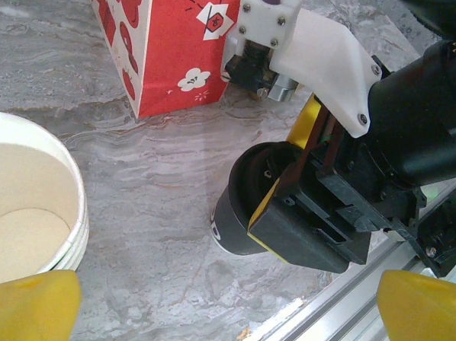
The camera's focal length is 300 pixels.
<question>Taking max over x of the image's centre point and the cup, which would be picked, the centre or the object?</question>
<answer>the centre</answer>
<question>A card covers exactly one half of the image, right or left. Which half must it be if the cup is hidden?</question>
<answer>left</answer>
